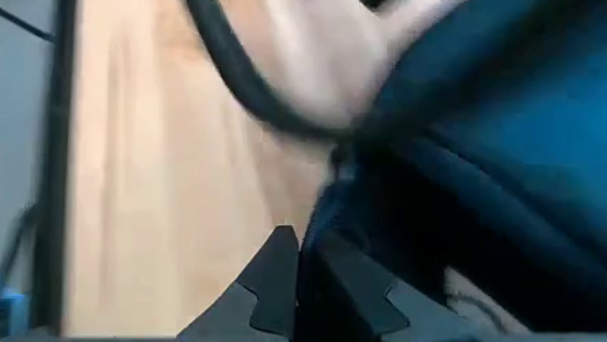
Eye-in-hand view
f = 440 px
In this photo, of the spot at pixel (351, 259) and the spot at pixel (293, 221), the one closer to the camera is the spot at pixel (351, 259).
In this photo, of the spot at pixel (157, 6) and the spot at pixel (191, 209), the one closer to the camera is the spot at pixel (191, 209).
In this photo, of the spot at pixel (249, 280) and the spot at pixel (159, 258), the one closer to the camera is the spot at pixel (249, 280).
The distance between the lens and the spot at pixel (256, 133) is 23 centimeters.
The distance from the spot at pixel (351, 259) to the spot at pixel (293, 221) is 12 centimeters.
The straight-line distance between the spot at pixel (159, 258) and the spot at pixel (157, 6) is 19 centimeters.
